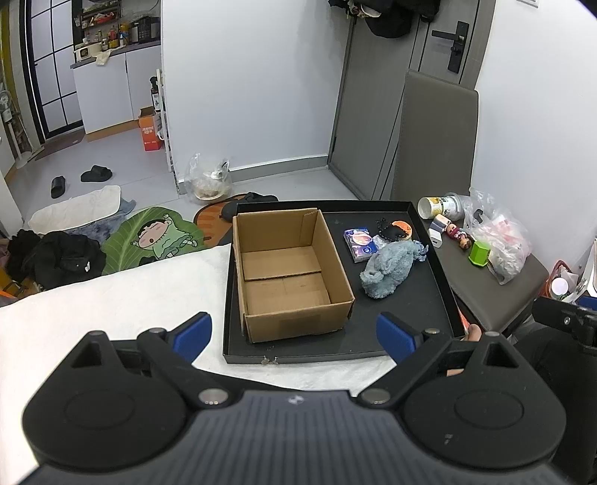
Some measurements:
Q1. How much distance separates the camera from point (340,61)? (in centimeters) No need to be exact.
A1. 123 cm

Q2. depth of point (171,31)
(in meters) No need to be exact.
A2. 0.82 m

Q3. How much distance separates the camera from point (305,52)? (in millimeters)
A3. 1134 mm

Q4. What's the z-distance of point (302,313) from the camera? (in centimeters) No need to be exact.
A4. 36 cm

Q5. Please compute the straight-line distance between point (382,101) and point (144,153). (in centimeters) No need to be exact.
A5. 157 cm

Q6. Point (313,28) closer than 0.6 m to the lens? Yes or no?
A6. No

